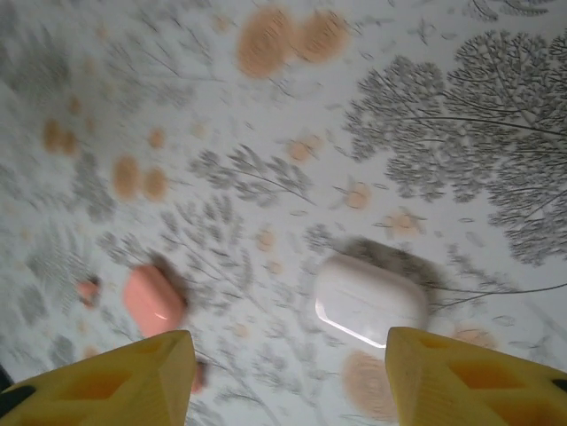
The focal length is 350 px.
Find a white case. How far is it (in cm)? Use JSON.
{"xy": [370, 301], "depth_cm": 17.0}
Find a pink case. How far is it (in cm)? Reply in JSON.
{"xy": [152, 301], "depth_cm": 25.9}
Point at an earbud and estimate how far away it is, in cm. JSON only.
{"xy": [88, 287], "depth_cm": 32.7}
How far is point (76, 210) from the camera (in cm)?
35.5
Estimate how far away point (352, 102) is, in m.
0.196
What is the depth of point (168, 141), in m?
0.278
